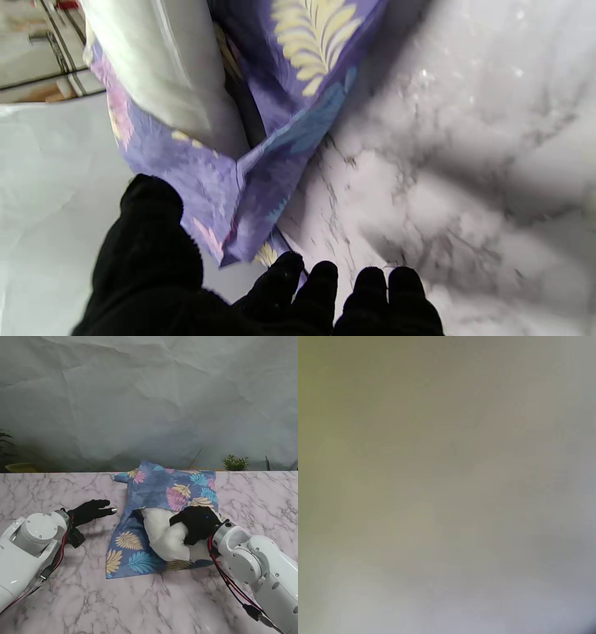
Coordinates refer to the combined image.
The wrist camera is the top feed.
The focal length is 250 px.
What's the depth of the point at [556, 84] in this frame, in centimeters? Around 8 centimeters
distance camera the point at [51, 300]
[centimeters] Around 42 centimeters
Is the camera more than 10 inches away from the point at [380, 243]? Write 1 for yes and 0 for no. 0
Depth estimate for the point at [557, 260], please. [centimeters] Around 11 centimeters
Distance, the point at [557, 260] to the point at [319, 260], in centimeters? Around 22 centimeters
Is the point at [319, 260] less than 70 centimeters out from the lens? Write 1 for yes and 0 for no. 1
